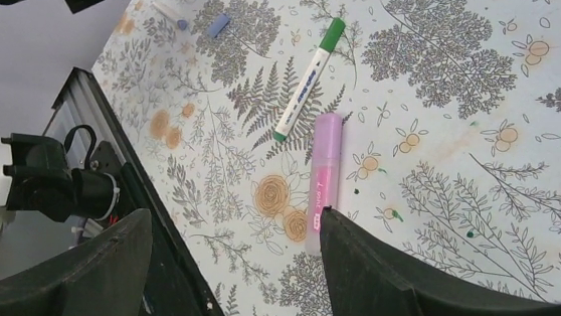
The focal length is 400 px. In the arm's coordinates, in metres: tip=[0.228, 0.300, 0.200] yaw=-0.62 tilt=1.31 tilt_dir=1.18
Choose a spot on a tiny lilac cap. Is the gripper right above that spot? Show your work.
Tiny lilac cap: pixel (327, 139)
Where the gripper would land: (406, 260)
Gap right in the image ≈ -0.043 m
Gap up in the image ≈ 0.098 m
Image right, in the arm's axes = (cos(yaw), sin(yaw)) = (cos(-0.62), sin(-0.62)) = (0.814, -0.581)
Image up, in the arm's axes = (-sin(yaw), cos(yaw)) = (0.581, 0.814)
Move = gap right × image right + gap up × image up = -0.043 × (0.814, -0.581) + 0.098 × (0.581, 0.814) = (0.022, 0.105) m
New position = tip + move = (0.228, 0.300) + (0.022, 0.105) = (0.250, 0.405) m
Length of the move = √(0.022² + 0.105²) = 0.107 m
Lined up (within 0.02 m)? 0.107 ≥ 0.02, so no
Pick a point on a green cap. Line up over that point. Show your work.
Green cap: pixel (332, 36)
Where the gripper would land: (406, 260)
Gap right in the image ≈ -0.033 m
Gap up in the image ≈ 0.199 m
Image right, in the arm's axes = (cos(yaw), sin(yaw)) = (cos(-0.62), sin(-0.62)) = (0.814, -0.581)
Image up, in the arm's axes = (-sin(yaw), cos(yaw)) = (0.581, 0.814)
Move = gap right × image right + gap up × image up = -0.033 × (0.814, -0.581) + 0.199 × (0.581, 0.814) = (0.089, 0.181) m
New position = tip + move = (0.228, 0.300) + (0.089, 0.181) = (0.317, 0.481) m
Length of the move = √(0.089² + 0.181²) = 0.202 m
Lined up to begin with (within 0.02 m)? 0.202 ≥ 0.02, so no
